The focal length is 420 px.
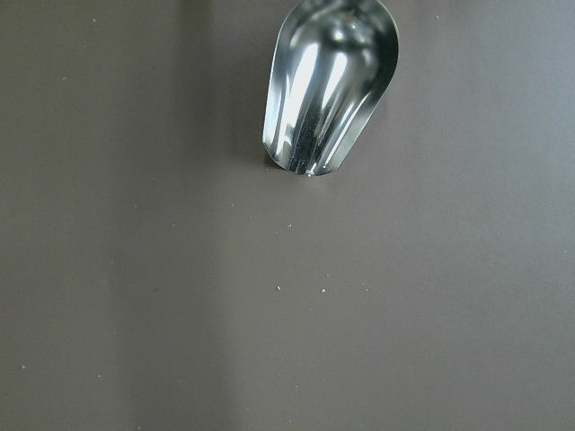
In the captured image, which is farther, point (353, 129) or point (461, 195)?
point (461, 195)

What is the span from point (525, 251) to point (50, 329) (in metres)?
0.423

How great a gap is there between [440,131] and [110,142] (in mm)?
290

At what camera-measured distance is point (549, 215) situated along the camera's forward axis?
1.222ft

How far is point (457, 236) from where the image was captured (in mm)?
370

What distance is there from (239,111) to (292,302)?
0.570 ft

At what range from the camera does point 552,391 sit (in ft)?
1.220

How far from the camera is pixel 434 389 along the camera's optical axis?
369mm

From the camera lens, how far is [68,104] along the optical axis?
359mm

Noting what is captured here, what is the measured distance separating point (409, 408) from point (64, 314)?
31.2cm

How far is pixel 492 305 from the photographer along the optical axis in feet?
1.216

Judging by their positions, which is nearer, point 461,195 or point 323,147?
point 323,147

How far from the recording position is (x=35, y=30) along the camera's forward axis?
14.10 inches

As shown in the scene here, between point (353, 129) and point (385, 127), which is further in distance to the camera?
point (385, 127)

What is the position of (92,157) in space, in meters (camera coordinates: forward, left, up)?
(0.360, 0.169, 0.049)

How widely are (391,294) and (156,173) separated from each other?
231mm

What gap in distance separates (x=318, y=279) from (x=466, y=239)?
0.137m

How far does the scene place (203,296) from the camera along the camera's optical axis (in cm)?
36.3

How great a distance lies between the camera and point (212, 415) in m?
0.362

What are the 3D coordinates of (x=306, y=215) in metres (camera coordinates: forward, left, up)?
(0.366, -0.016, -0.002)

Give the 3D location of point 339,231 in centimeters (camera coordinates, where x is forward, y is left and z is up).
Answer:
(36.7, -4.5, -1.5)
